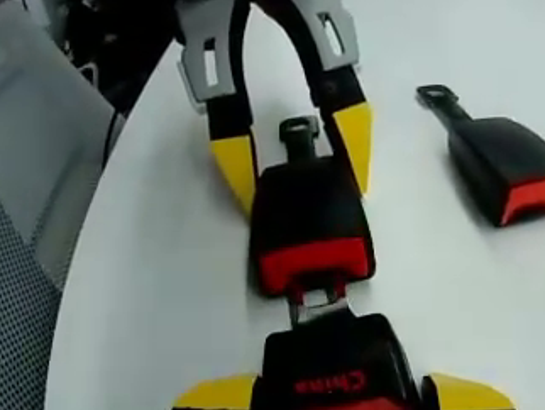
[request] Point (346,387) is less than 5.2 cm from camera, true?
[reply] no
[request] Tell me the distance from the camera to point (535,136). A rough figure will do.
[reply] 17 cm
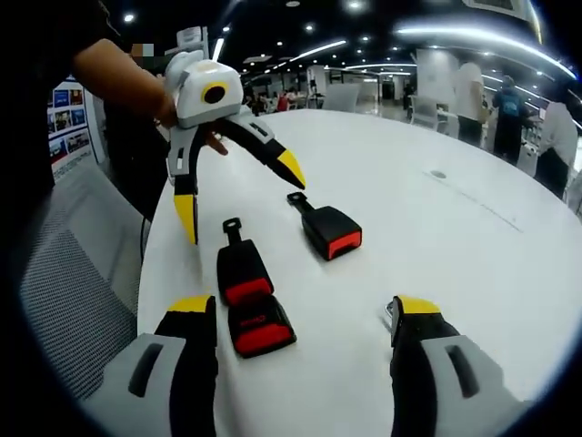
[request] Point (399,188) is less than 20 cm from camera, true?
[reply] no
[request] Tell me the distance from the camera to point (277,276). A rough figure will do.
[reply] 20 cm
